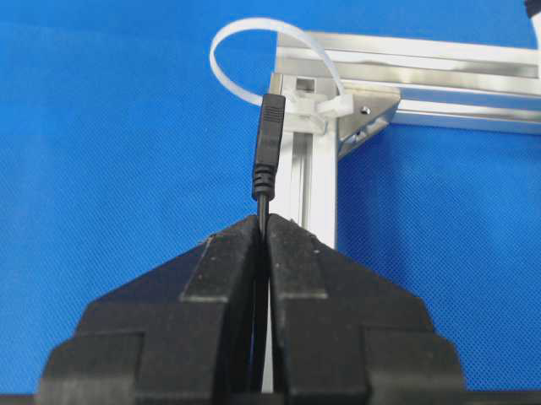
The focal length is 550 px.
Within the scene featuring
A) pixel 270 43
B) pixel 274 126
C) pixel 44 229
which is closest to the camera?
pixel 274 126

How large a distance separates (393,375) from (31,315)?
0.18m

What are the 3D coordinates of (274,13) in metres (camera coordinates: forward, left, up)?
(0.294, -0.004, 0.106)

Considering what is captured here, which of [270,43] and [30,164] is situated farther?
[270,43]

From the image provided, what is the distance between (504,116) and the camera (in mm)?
252

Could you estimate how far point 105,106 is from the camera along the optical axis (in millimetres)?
261

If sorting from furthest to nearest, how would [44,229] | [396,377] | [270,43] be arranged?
[270,43]
[44,229]
[396,377]

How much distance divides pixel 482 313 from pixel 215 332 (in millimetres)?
176

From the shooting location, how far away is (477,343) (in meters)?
0.21

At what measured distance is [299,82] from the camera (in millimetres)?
240

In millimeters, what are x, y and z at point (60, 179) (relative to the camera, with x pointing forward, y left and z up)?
(241, 91, 14)

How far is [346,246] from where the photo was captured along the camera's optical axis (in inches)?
9.11

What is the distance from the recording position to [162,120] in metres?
0.26

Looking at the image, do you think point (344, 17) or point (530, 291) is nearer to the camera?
point (530, 291)

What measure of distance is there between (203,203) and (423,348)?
17.5 cm

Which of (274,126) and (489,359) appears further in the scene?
(489,359)

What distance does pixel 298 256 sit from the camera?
0.11 meters

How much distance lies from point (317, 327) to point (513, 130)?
0.22 m

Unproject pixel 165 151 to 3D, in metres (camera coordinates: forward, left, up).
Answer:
(0.251, 0.046, 0.027)

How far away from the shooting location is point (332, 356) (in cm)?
7.1

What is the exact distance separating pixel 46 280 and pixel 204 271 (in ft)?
0.47

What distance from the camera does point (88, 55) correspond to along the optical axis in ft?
0.90

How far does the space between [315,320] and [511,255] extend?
0.18m
